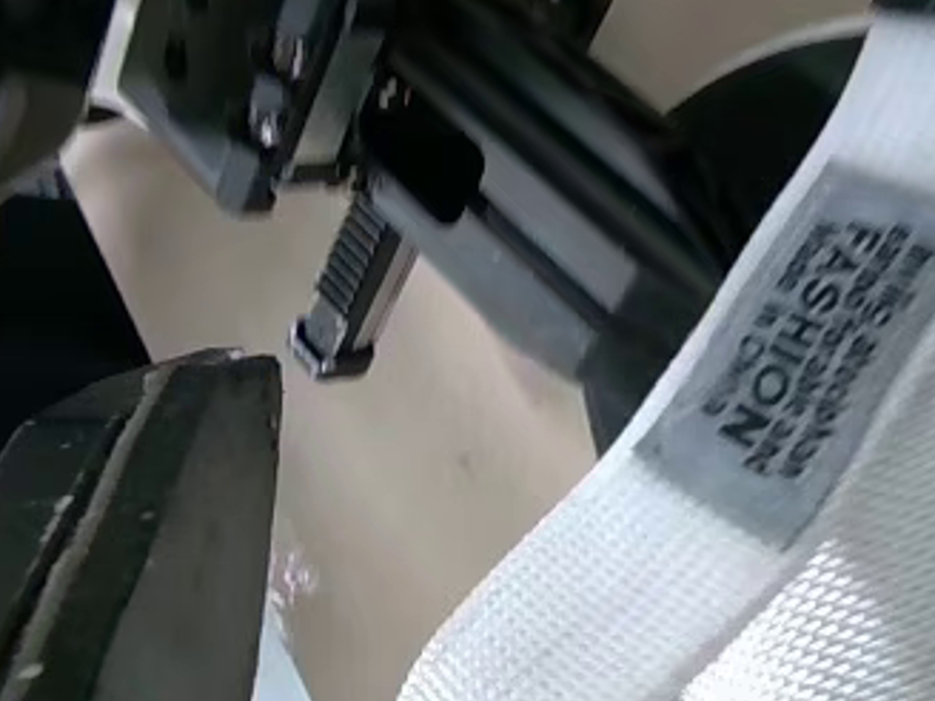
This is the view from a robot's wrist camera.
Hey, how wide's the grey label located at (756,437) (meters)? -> 0.015 meters
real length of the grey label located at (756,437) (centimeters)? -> 3.5 centimeters
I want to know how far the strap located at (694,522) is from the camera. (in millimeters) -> 95 millimeters
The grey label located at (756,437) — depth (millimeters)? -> 97 millimeters
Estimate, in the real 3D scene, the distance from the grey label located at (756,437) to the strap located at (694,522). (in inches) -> 0.4 inches
